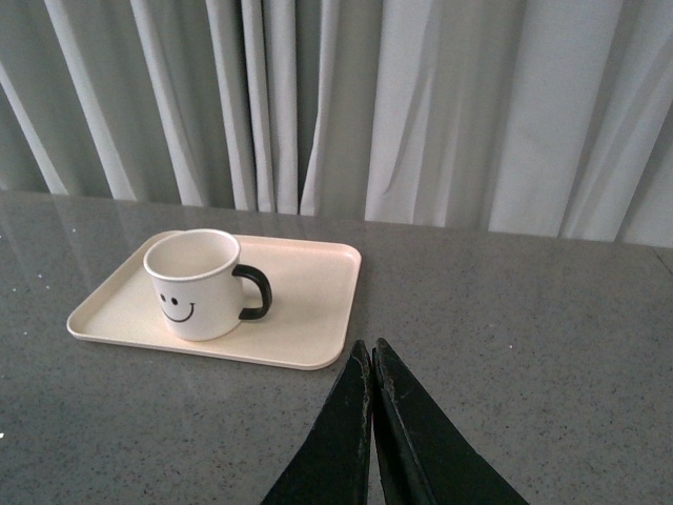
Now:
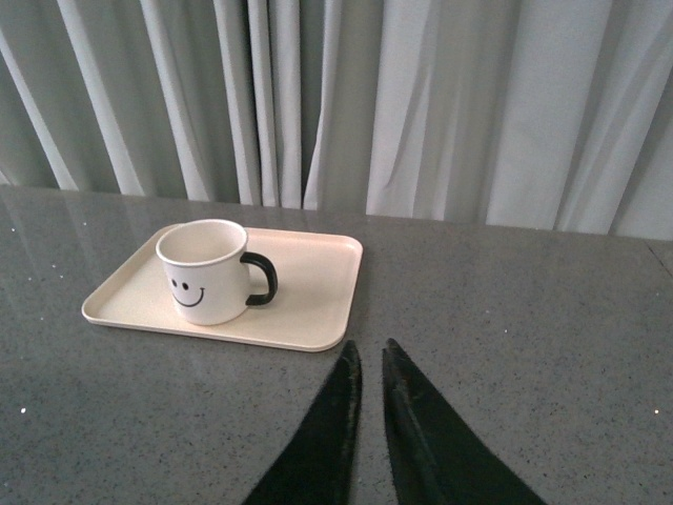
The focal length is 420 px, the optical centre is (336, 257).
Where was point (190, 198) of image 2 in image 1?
[184, 203]
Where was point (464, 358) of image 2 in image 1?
[467, 376]
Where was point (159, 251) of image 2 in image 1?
[146, 265]
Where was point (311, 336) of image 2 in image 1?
[307, 352]
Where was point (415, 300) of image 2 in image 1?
[416, 313]
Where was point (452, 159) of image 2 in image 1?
[454, 164]
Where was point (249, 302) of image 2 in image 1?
[242, 316]
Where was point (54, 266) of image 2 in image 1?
[40, 276]
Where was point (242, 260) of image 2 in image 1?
[234, 273]
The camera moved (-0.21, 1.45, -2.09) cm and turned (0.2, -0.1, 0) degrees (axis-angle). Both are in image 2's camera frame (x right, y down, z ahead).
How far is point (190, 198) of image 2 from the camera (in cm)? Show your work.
In image 1: (184, 203)
Lens distortion: small
Without the rotation = (184, 203) rotated by (-0.2, 0.1, 0) degrees = (185, 205)
Shift in y = 205 − 198 = 7 px, too small to triangulate
Depth ≈ 74.8 cm
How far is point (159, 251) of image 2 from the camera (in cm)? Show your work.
In image 1: (146, 265)
Lens distortion: small
Without the rotation = (146, 265) rotated by (-0.2, 0.1, 0) degrees = (147, 266)
Shift in y = 266 − 251 = 15 px
Pixels from centre = 266 − 257 = 9 px
Depth = (focal length × move down − pixels from centre × move ahead) / shift = (420 × 1.45 − 9 × (-2.09)) / 15 = (609 − (-18.81)) / 15 = 627.81 / 15 = 41.9 cm
